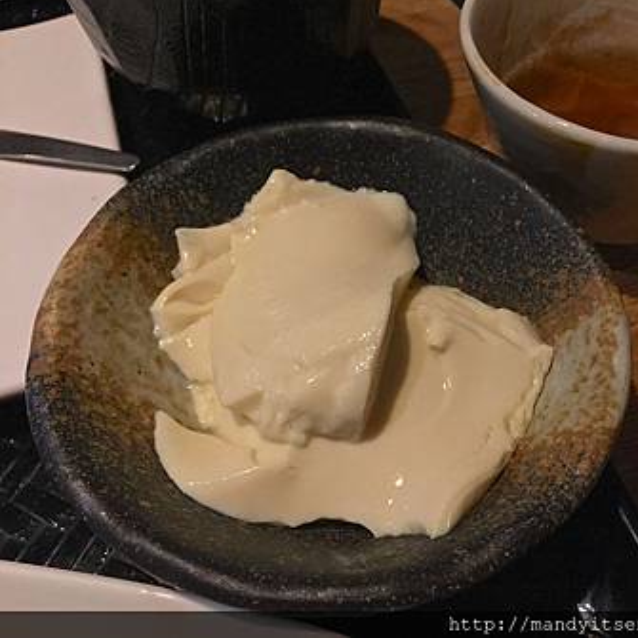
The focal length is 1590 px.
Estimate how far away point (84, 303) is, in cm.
36.4
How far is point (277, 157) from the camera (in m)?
0.400
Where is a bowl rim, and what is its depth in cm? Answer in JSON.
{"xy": [322, 591], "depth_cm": 32.5}
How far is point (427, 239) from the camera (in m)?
0.407
